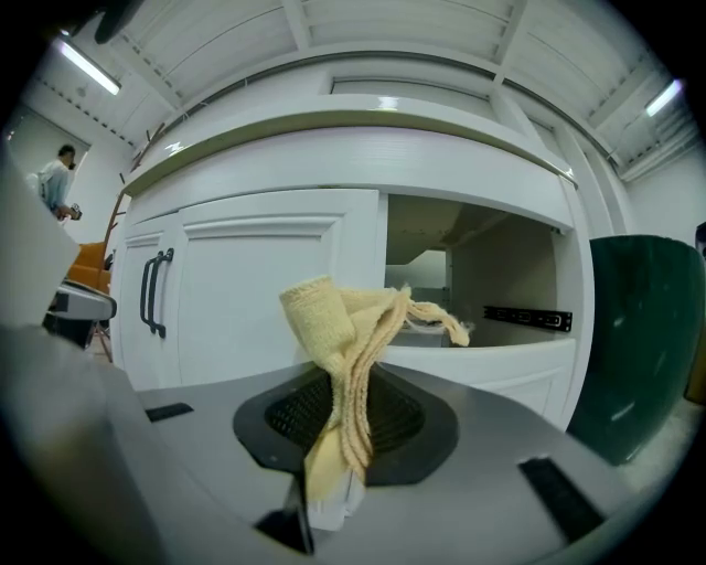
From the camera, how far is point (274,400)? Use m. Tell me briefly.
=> From the lens, point (274,400) is about 0.052 metres away.
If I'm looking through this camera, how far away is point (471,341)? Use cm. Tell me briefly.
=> Along the camera's viewing axis, point (471,341) is 37.9 centimetres out.
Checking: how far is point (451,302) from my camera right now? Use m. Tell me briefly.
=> The estimated depth of point (451,302) from the camera is 0.534 metres.
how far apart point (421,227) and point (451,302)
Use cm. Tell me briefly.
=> The distance from point (421,227) to point (451,302) is 41.6 centimetres.
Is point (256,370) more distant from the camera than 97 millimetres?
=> yes
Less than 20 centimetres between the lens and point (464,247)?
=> no
